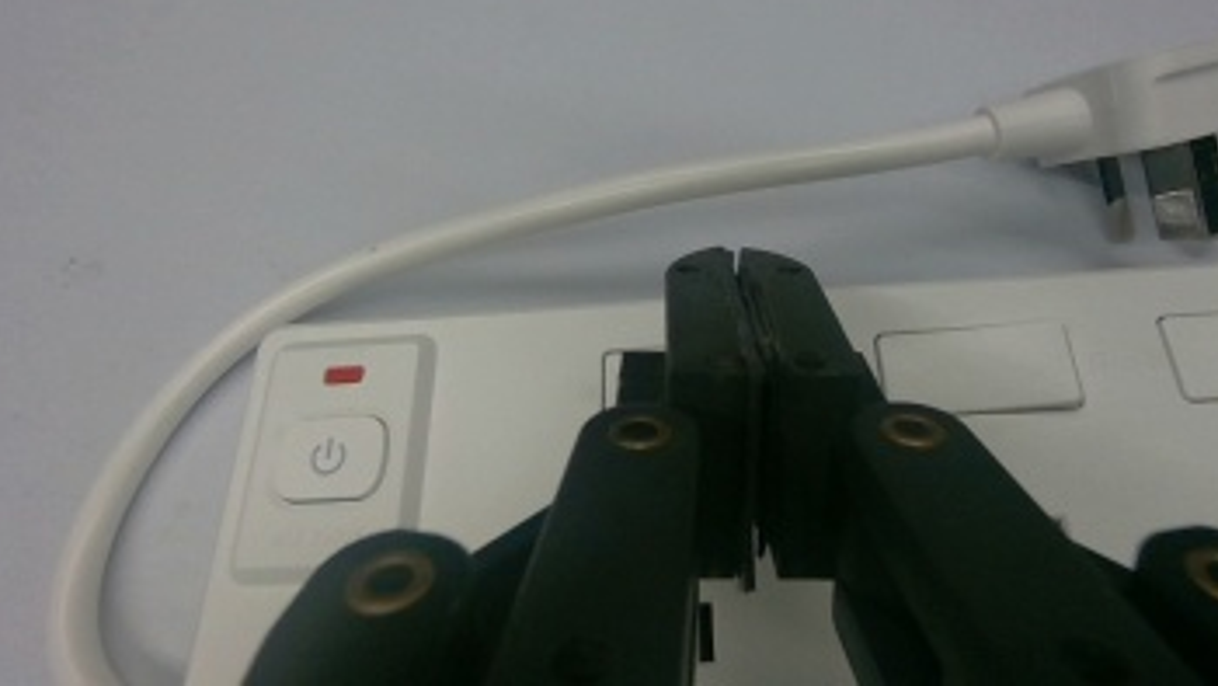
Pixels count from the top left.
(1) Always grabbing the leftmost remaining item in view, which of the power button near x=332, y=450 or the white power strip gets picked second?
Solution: The white power strip
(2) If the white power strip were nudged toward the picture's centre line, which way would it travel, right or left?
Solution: Left
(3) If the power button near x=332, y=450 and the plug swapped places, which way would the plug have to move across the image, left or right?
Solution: Left
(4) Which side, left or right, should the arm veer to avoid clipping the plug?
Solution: Left
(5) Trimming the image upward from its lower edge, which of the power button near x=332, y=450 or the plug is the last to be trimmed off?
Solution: The plug
